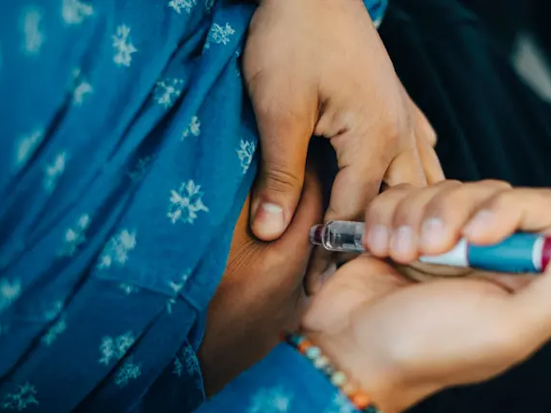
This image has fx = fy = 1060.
Camera-to-beaded bracelet near 342,383 range (centimetres)?

58.0 centimeters

Would a 3 centimeters slot accommodate the insulin pen near 459,255 widthwise?

Yes

The insulin pen near 459,255 — depth (centimetres)?

56.5 centimeters

wondering how long the insulin pen near 459,255 is
I need it in centimetres.

12.9 centimeters

